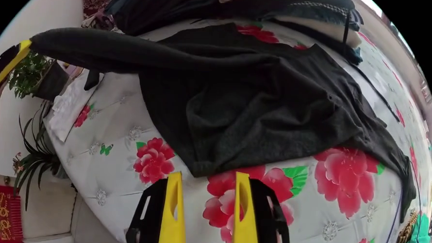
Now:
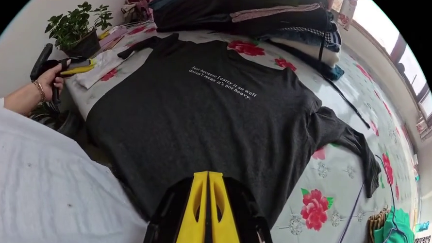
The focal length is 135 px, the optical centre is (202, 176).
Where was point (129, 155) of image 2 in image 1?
out of view
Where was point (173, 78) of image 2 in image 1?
[165, 112]
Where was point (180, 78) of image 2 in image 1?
[176, 110]
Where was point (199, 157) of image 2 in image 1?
out of view
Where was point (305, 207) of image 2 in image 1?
out of view
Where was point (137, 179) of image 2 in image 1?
out of view
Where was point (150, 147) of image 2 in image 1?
hidden
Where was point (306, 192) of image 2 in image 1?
out of view
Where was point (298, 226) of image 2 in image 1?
out of view
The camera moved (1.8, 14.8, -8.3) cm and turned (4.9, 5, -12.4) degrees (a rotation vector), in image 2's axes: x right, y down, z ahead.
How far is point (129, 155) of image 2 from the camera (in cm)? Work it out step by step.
Same point in image 1: out of view, so can't triangulate
Depth ≈ 23.8 cm
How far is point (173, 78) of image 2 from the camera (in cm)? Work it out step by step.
Same point in image 1: (165, 112)
Lens distortion: too large to triangulate
Depth ≈ 29.0 cm
